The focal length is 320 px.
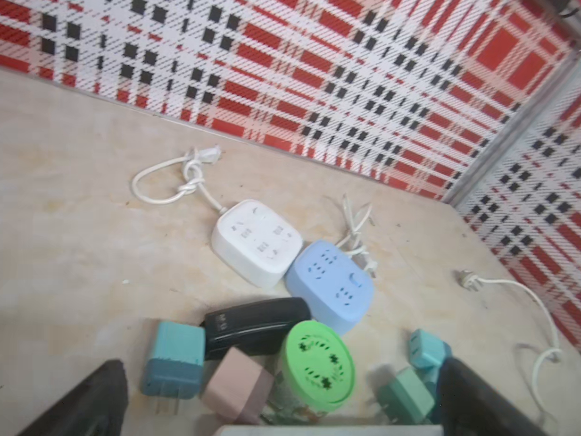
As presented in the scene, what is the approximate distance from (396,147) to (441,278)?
0.34 m

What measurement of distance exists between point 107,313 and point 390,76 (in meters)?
0.64

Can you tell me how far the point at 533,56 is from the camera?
70.1cm

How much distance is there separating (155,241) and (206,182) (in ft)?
0.45

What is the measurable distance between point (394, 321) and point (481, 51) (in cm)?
57.4

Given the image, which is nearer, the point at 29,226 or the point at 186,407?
the point at 186,407

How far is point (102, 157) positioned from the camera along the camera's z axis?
1.299 ft

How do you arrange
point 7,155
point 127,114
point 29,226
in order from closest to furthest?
point 29,226, point 7,155, point 127,114

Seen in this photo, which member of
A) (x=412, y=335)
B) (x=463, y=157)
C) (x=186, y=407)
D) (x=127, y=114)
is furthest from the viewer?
(x=463, y=157)

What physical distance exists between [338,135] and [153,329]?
1.874 ft

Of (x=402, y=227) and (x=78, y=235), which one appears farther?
(x=402, y=227)

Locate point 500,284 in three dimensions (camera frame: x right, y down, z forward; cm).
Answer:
(43.1, 12.6, 67.7)

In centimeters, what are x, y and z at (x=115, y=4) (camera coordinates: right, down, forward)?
(-26.3, -29.9, 45.0)

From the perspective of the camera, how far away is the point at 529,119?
785 mm

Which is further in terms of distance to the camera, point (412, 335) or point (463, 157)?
point (463, 157)

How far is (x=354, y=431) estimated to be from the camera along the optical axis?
275mm

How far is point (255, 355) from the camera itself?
0.30 meters

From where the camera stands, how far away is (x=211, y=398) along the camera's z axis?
0.833 feet

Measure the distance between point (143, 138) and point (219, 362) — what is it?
1.082ft

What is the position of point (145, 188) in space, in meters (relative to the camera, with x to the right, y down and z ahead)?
(-0.182, -0.035, 0.394)

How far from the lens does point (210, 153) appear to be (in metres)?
0.47

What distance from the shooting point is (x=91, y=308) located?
0.886 ft

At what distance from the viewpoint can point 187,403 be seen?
25.7cm
